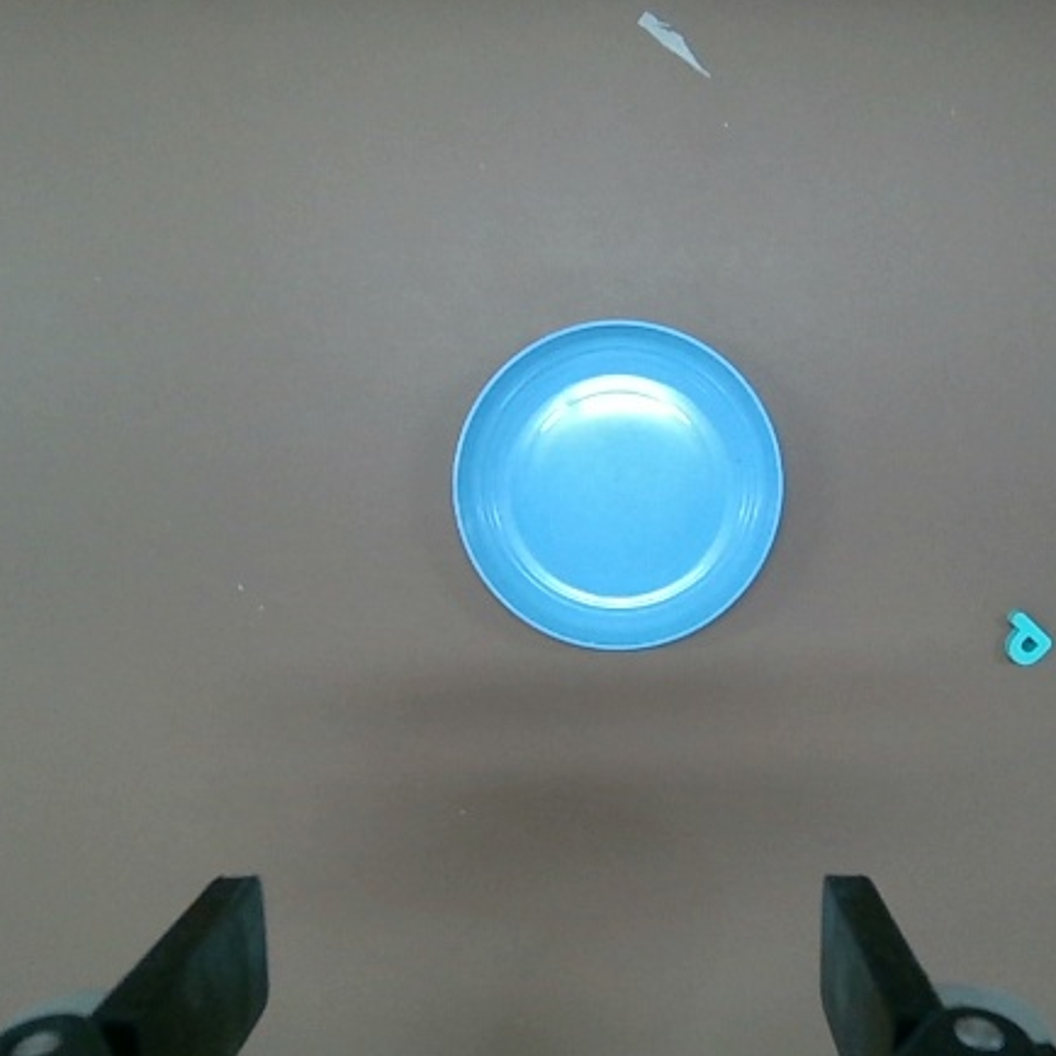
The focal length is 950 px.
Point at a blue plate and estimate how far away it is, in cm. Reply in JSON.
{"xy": [616, 470], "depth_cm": 58.1}
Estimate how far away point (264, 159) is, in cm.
57.4
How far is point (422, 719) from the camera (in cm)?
60.4
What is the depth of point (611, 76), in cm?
56.7
